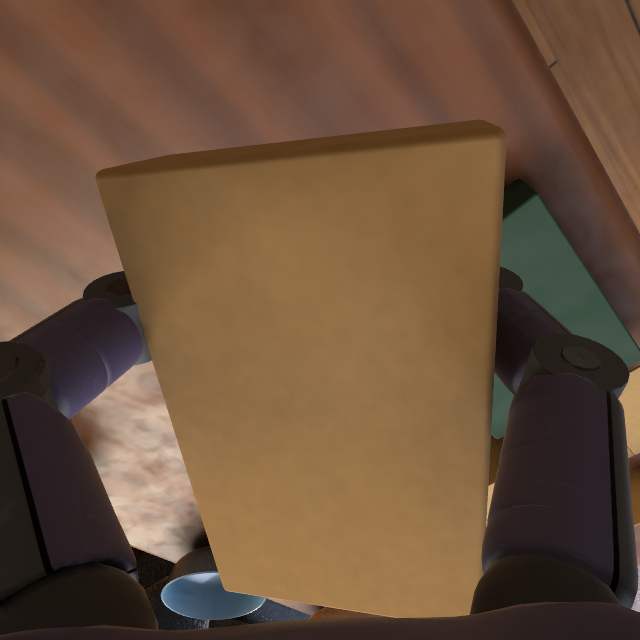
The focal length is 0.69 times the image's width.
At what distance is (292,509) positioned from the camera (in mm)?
120

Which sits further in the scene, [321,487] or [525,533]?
[321,487]

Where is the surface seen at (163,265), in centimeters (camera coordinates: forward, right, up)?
(9.6, -3.3, 1.2)

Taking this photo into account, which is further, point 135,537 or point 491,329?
point 135,537

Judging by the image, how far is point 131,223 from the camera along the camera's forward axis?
0.306ft

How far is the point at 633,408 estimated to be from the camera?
0.41 metres

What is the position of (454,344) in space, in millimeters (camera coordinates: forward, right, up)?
(89, 26, -5)

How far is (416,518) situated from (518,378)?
0.04 m

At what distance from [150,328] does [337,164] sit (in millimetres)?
57

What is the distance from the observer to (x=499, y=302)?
108 mm

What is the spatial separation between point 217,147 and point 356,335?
0.685ft

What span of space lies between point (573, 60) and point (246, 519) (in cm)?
109.0

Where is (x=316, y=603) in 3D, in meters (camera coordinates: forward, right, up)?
(0.135, -0.001, -0.085)

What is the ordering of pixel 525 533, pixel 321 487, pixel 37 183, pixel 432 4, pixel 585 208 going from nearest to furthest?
1. pixel 525 533
2. pixel 321 487
3. pixel 432 4
4. pixel 37 183
5. pixel 585 208

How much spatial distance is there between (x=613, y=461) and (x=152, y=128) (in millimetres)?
264

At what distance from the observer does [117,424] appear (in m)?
0.39

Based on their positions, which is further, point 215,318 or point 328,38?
point 328,38

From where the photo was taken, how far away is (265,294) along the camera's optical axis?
3.68 inches

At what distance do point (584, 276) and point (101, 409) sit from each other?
0.38 m

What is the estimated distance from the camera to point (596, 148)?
1.00 meters

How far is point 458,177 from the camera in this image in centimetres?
7.5

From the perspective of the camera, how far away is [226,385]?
106 millimetres

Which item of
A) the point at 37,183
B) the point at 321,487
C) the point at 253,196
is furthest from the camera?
the point at 37,183
